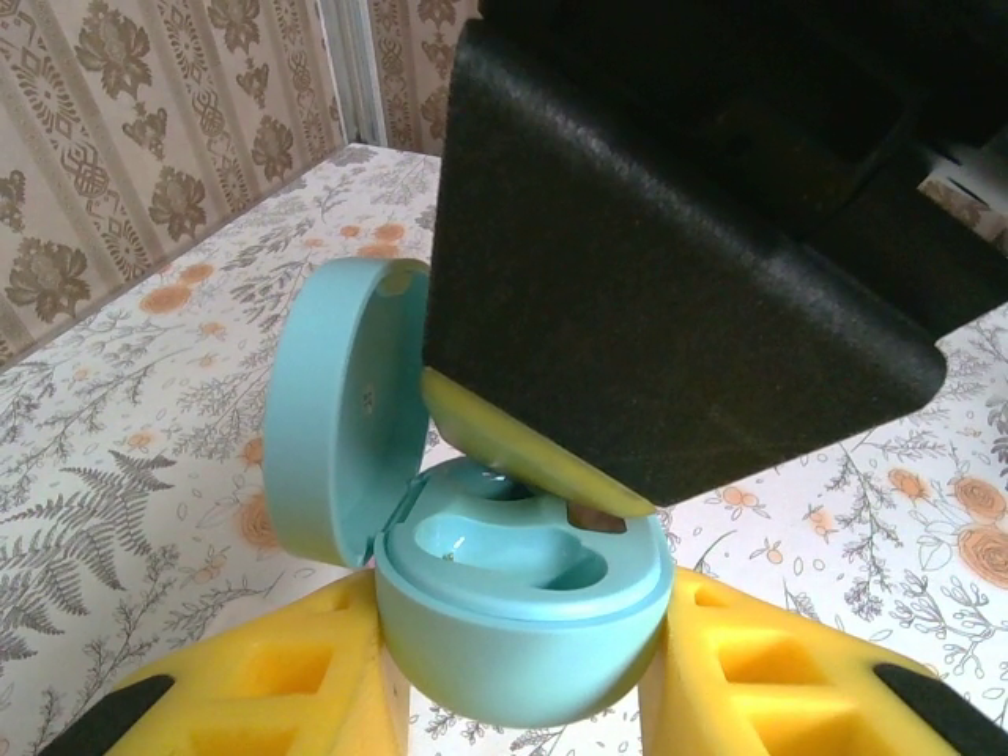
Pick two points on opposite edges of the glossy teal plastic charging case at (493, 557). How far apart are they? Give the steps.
Real span ≈ 5.7 cm
Endpoints: (284, 330), (621, 696)
Span in the image = √((621 - 284)² + (696 - 330)²) = 498 px
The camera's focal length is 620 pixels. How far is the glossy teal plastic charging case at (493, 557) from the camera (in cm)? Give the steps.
Distance = focal length × real span / span in the image = 620 × 5.7 / 498 = 7.1 cm
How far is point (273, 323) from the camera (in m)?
0.490
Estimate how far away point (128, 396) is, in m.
0.430
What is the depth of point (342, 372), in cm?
6.3
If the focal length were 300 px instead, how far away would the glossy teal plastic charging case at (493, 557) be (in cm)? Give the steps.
Distance = focal length × real span / span in the image = 300 × 5.7 / 498 = 3.4 cm
